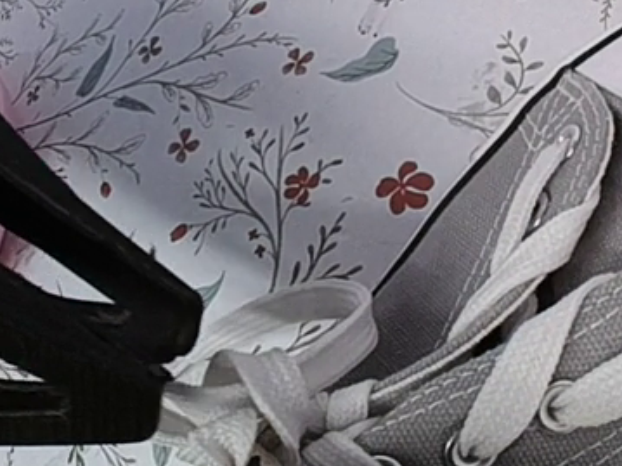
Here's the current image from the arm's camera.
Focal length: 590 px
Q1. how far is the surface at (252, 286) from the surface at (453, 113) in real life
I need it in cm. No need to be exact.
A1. Around 8 cm.

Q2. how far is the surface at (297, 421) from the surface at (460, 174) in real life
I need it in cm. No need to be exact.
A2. Around 10 cm.

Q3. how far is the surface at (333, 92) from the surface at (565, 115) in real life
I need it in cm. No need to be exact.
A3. Around 9 cm.

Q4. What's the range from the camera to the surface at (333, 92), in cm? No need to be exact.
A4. Around 20 cm.

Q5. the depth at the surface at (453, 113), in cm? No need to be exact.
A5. Around 17 cm.

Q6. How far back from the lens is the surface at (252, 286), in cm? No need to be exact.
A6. Around 19 cm.

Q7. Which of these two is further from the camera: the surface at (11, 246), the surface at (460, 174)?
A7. The surface at (11, 246).

